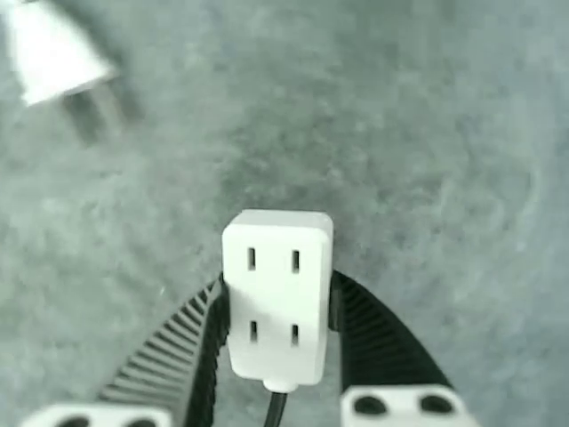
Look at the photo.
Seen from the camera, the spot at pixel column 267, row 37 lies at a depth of 123 mm.
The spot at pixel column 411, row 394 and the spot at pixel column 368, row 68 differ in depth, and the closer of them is the spot at pixel column 411, row 394.
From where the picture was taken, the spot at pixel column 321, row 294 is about 112 mm away.
